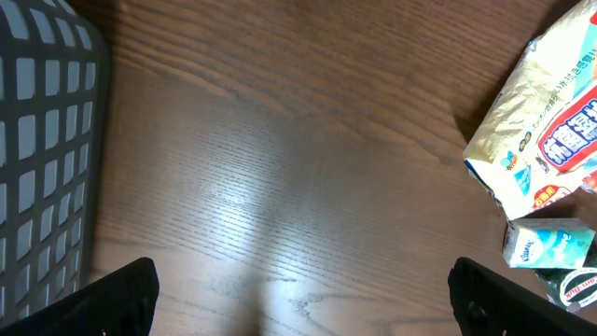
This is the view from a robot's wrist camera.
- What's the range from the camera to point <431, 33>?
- About 0.281 m.
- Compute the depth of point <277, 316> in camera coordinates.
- About 0.373 m.
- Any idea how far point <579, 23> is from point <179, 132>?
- About 0.363 m.
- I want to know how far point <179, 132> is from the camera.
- About 0.302 m.
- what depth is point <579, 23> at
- About 0.246 m.
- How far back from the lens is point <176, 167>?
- About 0.312 m.
